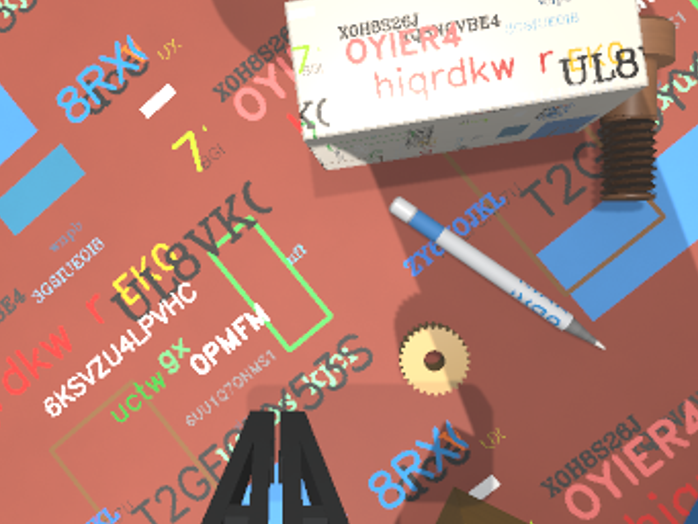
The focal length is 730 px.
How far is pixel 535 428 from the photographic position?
297 mm

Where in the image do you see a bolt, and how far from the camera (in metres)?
(637, 123), 0.270 metres

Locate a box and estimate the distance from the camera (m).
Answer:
[467, 56], 0.219 m

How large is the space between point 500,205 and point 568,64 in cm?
8.7

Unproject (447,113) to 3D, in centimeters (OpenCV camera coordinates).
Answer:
(2.9, -4.4, 22.0)

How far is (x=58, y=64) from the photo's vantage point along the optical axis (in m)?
0.308

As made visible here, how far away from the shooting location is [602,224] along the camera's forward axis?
0.970ft

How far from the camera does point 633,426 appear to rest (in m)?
0.295

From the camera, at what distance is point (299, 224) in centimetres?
30.2

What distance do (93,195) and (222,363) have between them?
90 mm

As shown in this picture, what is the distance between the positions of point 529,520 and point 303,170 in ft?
0.549

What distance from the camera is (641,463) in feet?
0.969

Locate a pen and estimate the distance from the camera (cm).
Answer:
(490,269), 29.1 cm

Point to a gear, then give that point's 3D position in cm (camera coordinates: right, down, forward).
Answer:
[439,371], at (3.4, 4.1, 27.9)

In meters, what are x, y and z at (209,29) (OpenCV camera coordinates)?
(-0.058, -0.097, 0.304)

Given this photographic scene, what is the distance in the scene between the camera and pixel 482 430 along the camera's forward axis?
0.299 meters

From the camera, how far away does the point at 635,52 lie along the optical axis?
0.217 meters
